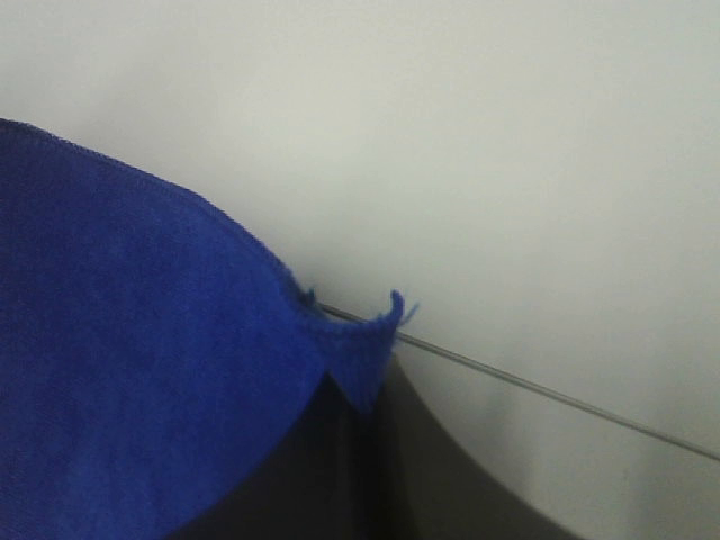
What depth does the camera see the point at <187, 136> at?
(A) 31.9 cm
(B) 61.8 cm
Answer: A
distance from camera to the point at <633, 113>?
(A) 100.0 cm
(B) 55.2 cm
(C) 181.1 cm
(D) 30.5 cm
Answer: D
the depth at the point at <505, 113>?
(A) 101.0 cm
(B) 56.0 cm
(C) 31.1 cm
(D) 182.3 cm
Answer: C
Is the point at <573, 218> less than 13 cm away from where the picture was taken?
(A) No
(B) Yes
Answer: A
